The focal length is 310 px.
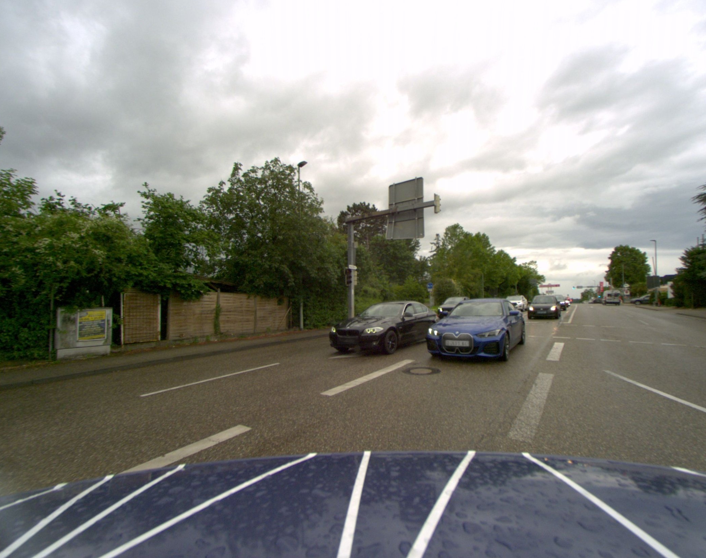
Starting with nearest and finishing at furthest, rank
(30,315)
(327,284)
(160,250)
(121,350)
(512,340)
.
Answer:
(512,340) → (30,315) → (121,350) → (160,250) → (327,284)

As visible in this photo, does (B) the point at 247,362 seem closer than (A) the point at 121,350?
Yes

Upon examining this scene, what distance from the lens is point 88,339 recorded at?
9050 millimetres

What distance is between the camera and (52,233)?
8.24 metres

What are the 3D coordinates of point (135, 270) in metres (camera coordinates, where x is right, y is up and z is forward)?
(-6.55, 0.25, 9.72)

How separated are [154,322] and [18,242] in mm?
4034

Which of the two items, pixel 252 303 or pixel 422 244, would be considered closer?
pixel 252 303

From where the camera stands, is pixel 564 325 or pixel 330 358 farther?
pixel 564 325

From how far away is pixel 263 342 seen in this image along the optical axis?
12662 mm

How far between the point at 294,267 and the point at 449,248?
3020 cm

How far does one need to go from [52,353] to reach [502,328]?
1171cm

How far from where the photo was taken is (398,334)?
8.82 metres

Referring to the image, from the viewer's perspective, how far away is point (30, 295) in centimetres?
783

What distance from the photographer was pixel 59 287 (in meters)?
7.95

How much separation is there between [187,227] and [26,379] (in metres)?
7.05

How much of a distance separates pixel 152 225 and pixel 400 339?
9632mm

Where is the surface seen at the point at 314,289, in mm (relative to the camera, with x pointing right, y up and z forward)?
(-1940, -571, 15897)

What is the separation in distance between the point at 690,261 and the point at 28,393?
43.8 m

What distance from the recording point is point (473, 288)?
1406 inches

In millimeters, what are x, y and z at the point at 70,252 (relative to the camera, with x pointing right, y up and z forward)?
(-6966, 632, 8056)

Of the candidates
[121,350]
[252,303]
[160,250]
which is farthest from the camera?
[252,303]

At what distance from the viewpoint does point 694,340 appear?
377 inches

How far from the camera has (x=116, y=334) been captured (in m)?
11.4
